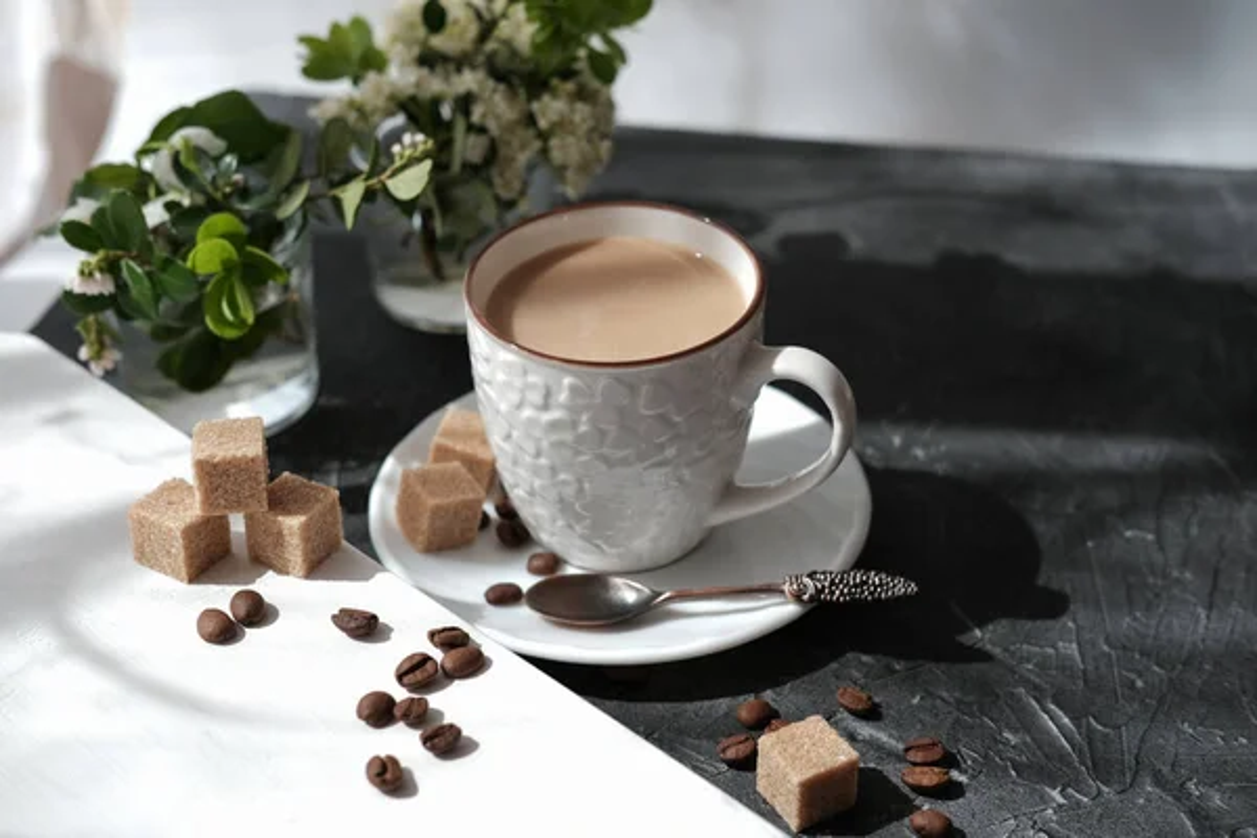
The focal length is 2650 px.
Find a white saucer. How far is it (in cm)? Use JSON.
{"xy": [709, 564], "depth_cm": 78.7}
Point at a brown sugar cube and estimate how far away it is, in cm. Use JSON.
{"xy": [807, 772], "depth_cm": 69.7}
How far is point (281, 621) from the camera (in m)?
0.733
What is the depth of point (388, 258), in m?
0.907
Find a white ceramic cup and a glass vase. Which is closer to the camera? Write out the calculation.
White ceramic cup: at (637, 413), depth ≈ 74.1 cm
Glass vase: at (248, 376), depth ≈ 85.4 cm
Compare the depths: 74.1 < 85.4
Answer: white ceramic cup
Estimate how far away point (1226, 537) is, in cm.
81.2
